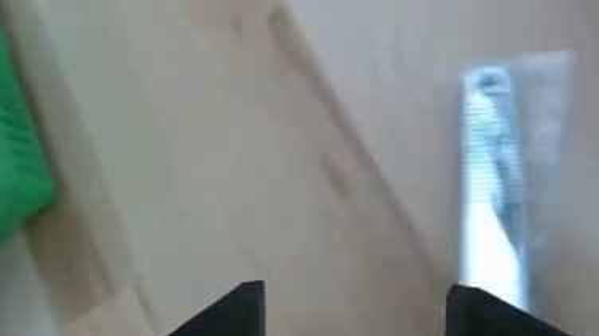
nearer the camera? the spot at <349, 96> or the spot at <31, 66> The spot at <349, 96>.
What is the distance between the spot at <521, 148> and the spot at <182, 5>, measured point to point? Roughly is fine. About 130 mm.
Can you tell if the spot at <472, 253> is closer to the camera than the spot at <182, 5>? Yes.
